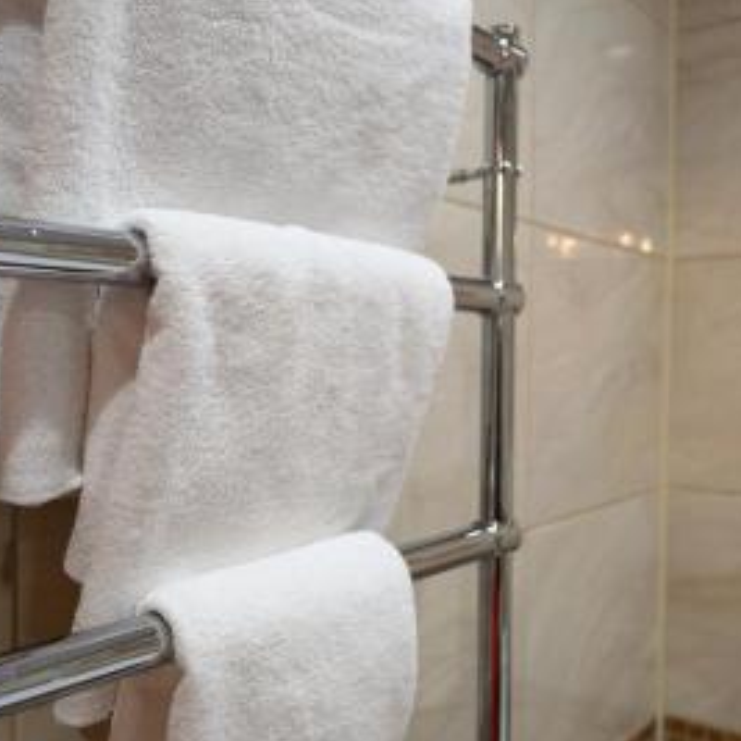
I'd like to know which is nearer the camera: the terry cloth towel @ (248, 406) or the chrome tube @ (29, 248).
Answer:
The nearer one is the chrome tube.
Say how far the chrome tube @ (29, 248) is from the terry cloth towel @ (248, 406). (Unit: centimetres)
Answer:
About 16.9 centimetres.
